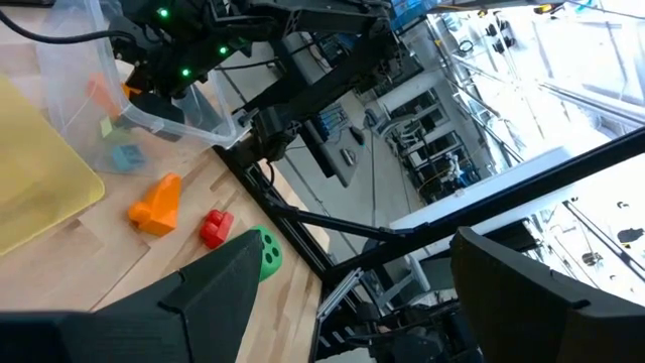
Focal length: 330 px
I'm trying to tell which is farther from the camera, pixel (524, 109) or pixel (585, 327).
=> pixel (524, 109)
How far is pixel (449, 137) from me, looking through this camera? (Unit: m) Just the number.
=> 4.98
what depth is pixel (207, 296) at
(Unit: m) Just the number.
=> 0.07
